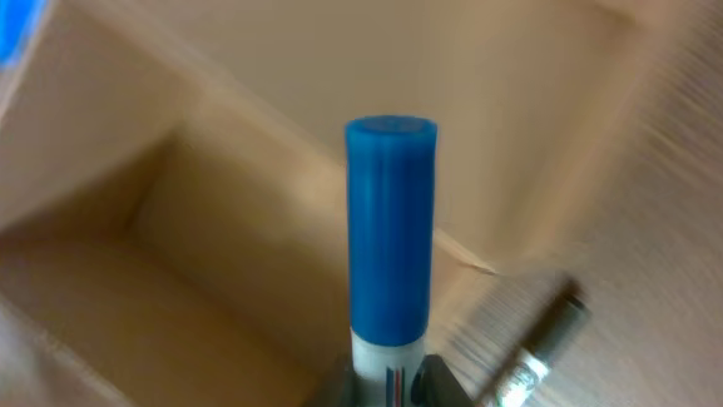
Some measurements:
Query: Work out how much the end effector should move sideways and vertically to point at the blue-capped marker seen at (391,238).
Result: right 0 mm; up 40 mm
Query: How far back from the lens is the blue-capped marker seen at (391,238)?
Result: 70 mm
